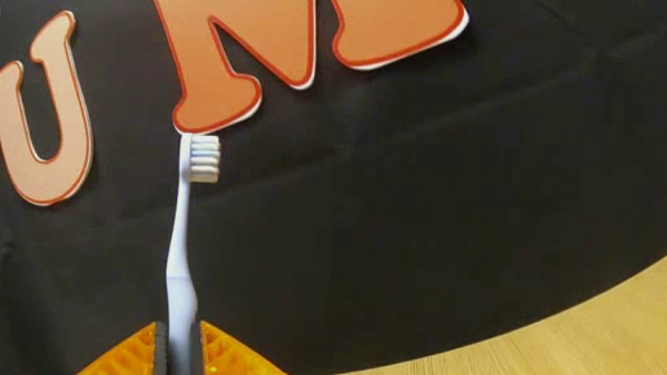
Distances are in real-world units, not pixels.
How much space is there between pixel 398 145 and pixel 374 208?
0.072 metres

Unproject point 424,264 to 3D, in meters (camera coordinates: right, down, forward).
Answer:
(0.096, 0.086, 0.407)

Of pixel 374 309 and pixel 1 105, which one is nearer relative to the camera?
pixel 374 309

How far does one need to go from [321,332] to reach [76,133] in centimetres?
42.0

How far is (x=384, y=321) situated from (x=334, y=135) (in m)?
0.224

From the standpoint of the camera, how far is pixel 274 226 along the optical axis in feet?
1.406

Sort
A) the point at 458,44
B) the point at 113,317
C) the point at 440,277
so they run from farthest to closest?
the point at 113,317 → the point at 440,277 → the point at 458,44

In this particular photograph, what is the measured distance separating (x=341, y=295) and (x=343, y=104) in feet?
0.714

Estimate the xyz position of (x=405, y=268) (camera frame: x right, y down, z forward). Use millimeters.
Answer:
(77, 90, 412)

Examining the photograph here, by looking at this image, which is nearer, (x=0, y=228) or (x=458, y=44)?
(x=458, y=44)

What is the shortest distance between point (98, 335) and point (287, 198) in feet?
1.228

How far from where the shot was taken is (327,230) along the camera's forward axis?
0.420 m

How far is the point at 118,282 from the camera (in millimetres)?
481

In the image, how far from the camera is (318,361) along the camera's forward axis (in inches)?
17.44

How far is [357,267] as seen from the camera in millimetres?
420

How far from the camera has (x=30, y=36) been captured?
1.552ft

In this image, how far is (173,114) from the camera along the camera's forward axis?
42.7 cm

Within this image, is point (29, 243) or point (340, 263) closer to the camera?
point (340, 263)

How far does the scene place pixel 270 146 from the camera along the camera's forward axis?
41.6 cm

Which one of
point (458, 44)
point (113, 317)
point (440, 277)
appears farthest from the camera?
point (113, 317)

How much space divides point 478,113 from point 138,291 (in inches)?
17.92

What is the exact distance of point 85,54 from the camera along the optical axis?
448 millimetres

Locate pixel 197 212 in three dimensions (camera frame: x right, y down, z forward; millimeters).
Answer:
(-149, 33, 443)
